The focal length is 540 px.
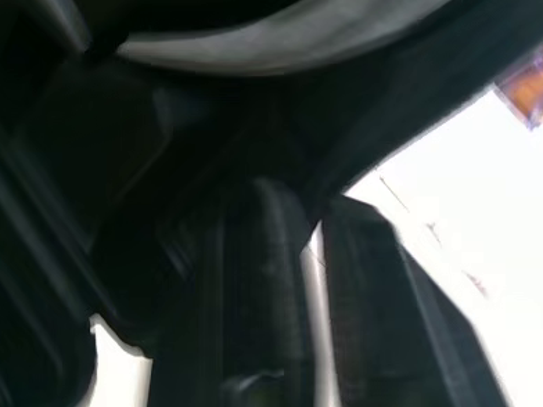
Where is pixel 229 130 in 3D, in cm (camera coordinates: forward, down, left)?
(11.0, -1.4, 0.9)

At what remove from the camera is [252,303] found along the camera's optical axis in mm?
67

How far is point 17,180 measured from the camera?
0.121 meters

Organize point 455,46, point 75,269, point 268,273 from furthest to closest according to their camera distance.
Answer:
point 75,269
point 455,46
point 268,273

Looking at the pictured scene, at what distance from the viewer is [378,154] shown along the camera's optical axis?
0.315ft

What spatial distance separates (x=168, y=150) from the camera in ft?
0.379

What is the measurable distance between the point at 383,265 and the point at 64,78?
85 millimetres

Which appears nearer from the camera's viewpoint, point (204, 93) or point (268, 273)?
point (268, 273)

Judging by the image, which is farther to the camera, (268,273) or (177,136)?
(177,136)

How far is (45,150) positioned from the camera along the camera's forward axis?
0.122 metres

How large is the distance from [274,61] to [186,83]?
0.069ft

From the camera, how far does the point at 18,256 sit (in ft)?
0.379

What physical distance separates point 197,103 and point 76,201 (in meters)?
0.037

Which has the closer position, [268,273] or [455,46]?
[268,273]

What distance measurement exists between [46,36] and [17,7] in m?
0.011

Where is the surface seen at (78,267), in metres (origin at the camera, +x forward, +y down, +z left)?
(0.121, 0.015, 0.044)

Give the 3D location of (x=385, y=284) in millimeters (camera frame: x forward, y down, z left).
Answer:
(71, 11, -15)

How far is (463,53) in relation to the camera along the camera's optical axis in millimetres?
92

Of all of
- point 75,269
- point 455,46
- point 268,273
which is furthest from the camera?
point 75,269

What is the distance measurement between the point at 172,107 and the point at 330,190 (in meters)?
0.040

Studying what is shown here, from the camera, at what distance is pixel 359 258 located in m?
0.077

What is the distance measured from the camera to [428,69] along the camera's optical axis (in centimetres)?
9.4
